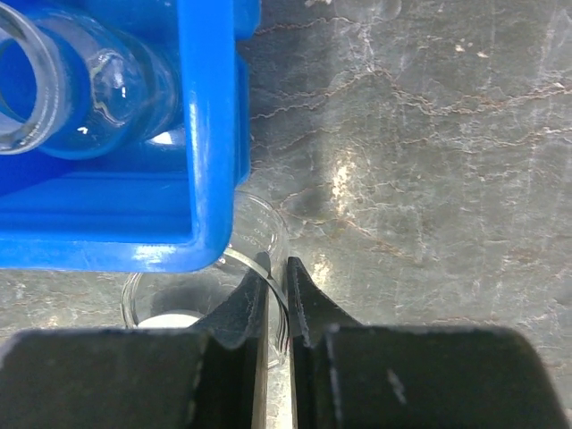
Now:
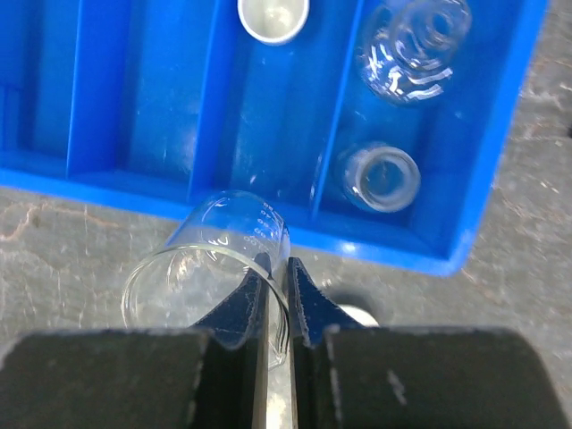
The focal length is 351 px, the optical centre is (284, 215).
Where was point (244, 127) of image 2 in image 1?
out of view
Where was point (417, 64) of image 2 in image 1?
out of view
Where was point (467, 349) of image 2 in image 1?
on the gripper
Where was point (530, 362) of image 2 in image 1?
on the gripper
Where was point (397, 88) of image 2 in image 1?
out of view
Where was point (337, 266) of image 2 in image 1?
hidden
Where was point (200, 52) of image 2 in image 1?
out of view
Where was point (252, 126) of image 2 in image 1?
out of view
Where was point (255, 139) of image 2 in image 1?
out of view
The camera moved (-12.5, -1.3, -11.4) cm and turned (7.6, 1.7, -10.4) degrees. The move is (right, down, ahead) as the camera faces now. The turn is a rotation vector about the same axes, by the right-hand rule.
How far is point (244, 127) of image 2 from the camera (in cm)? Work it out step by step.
In image 1: out of view, so can't triangulate
Depth ≈ 27.3 cm
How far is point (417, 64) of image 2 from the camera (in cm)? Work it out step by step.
In image 1: out of view, so can't triangulate
Depth ≈ 20.5 cm
